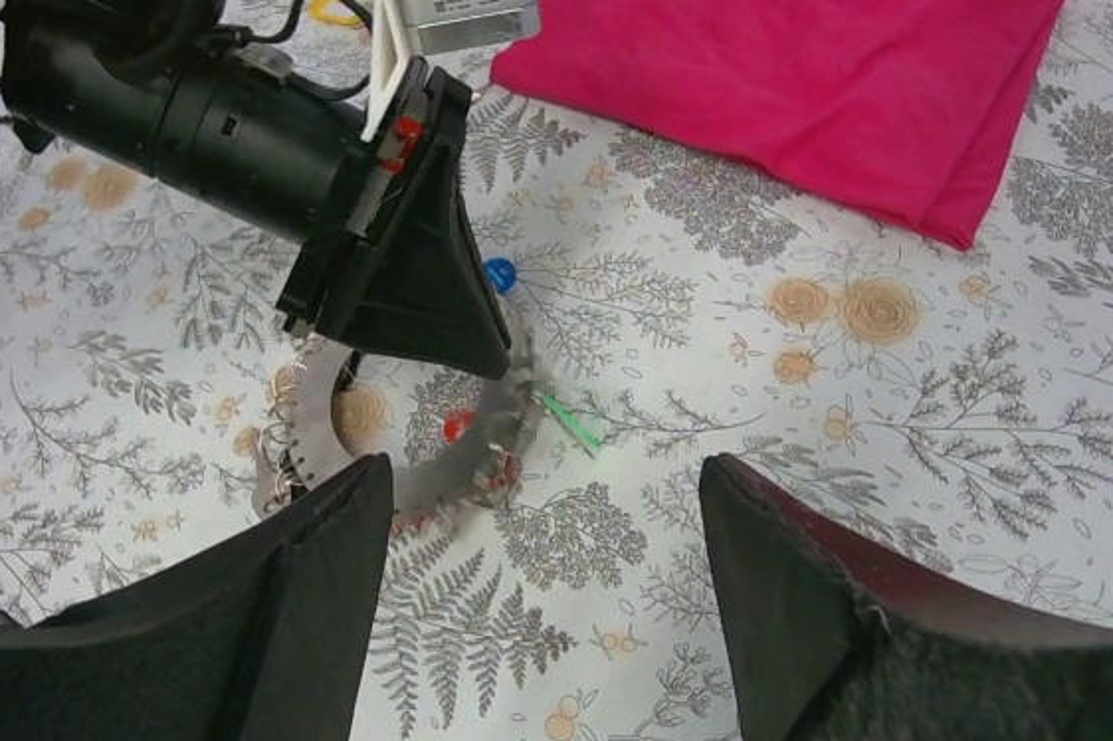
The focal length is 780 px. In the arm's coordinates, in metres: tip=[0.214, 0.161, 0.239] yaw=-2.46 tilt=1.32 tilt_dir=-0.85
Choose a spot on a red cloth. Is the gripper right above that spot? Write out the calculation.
Red cloth: pixel (850, 58)
Going straight down, the gripper lands at: (630, 627)
Offset right in the image ≈ 0.147 m
Offset up in the image ≈ 0.317 m
Image right, in the arm's axes = (cos(yaw), sin(yaw)) = (cos(-2.46), sin(-2.46)) = (-0.777, -0.630)
Image up, in the arm's axes = (-sin(yaw), cos(yaw)) = (0.630, -0.777)
Move = offset right × image right + offset up × image up = 0.147 × (-0.777, -0.630) + 0.317 × (0.630, -0.777) = (0.085, -0.339) m
New position = tip + move = (0.214, 0.161) + (0.085, -0.339) = (0.299, -0.178) m
Length of the move = √(0.085² + (-0.339)²) = 0.349 m
Lined up (within 0.02 m)? 0.349 ≥ 0.02, so no
